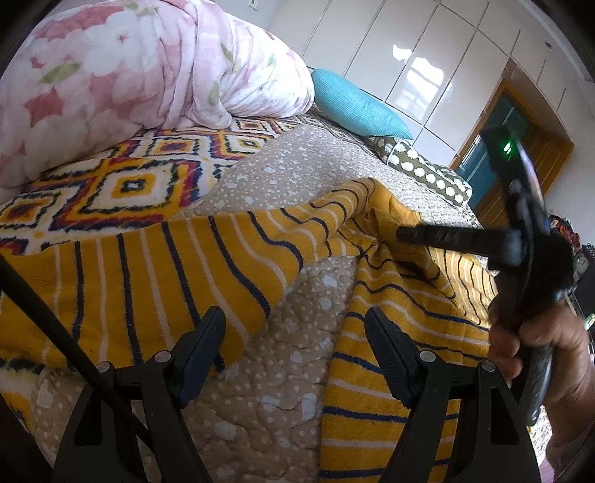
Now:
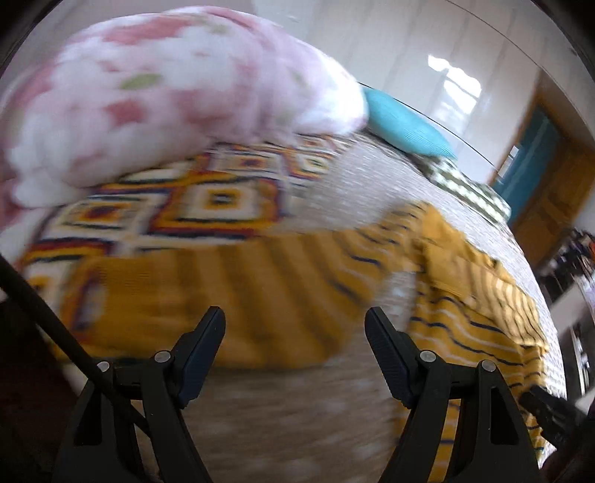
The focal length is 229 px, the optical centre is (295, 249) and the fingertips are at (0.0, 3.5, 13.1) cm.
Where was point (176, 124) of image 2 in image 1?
[93, 112]
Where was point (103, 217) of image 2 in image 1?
[22, 216]
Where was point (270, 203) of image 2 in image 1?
[183, 186]
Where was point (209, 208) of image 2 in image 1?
[118, 197]
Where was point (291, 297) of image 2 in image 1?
[184, 291]
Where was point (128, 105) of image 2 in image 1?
[47, 98]
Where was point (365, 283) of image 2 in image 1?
[277, 272]
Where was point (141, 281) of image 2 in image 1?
[37, 279]
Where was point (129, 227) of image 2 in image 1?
[41, 224]
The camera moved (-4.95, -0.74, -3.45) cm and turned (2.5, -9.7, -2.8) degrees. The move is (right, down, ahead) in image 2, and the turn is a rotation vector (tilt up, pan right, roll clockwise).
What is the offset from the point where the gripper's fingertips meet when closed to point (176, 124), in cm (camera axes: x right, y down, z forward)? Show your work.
Same point in image 1: (93, 112)
Lens distortion: too large to triangulate
Depth ≈ 23.1 cm
Right of the camera ≈ -15.2 cm
Down from the camera ≈ -15.9 cm
From the fingertips = (right, down, depth) − fingertips = (-15.2, -15.9, 23.1) − (0.0, 3.5, 13.1) = (-15.2, -19.4, 10.0) cm
Would the fingertips close on that exact spot? no
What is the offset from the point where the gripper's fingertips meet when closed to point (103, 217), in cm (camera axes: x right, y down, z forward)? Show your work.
Same point in image 1: (22, 216)
Lens distortion: too large to triangulate
Depth ≈ 17.7 cm
Right of the camera ≈ -20.3 cm
Down from the camera ≈ -3.4 cm
From the fingertips = (right, down, depth) − fingertips = (-20.3, -3.4, 17.7) − (0.0, 3.5, 13.1) = (-20.3, -6.9, 4.6) cm
Would the fingertips close on that exact spot? no
